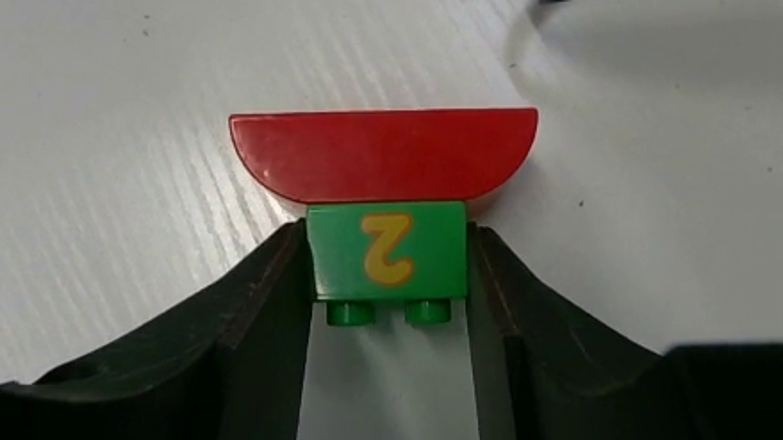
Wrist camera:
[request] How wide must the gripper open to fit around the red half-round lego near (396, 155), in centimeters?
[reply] 1.8 centimeters
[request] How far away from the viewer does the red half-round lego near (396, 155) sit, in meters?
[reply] 0.141 meters
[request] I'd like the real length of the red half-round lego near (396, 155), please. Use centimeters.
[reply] 5.8 centimeters
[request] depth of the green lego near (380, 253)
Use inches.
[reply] 5.4 inches
